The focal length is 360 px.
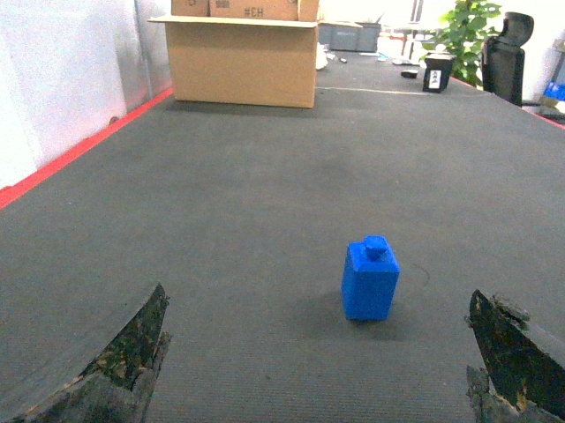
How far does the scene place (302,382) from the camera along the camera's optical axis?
12.63 inches

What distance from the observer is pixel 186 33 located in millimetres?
1058

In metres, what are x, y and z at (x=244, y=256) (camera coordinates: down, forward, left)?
(0.048, 0.472, 0.061)

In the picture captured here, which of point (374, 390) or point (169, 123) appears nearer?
point (374, 390)

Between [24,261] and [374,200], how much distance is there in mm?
522

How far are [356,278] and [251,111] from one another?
86.8cm

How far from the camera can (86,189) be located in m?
0.624

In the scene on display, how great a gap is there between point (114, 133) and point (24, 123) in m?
0.231

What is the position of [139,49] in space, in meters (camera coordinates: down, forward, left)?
(-0.539, 1.112, 0.472)

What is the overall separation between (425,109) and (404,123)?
232mm

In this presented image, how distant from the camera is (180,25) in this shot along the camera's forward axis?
1049 mm

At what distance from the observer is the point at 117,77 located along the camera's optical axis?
3.231 ft

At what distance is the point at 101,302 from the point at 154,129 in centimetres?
64.0

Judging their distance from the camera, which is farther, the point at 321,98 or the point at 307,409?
the point at 321,98

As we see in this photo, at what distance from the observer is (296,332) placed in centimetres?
36.7

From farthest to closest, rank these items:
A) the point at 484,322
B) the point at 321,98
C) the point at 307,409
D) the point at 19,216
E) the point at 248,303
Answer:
the point at 321,98 > the point at 19,216 > the point at 248,303 > the point at 307,409 > the point at 484,322

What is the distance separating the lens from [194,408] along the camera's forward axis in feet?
0.977

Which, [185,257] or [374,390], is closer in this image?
[374,390]

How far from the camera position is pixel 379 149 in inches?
33.67

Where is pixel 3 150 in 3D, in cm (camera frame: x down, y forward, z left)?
(-12.4, 62.0, 50.2)

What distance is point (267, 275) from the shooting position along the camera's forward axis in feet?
1.446

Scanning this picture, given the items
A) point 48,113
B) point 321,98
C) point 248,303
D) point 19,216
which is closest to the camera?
point 248,303

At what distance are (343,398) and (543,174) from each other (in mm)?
729
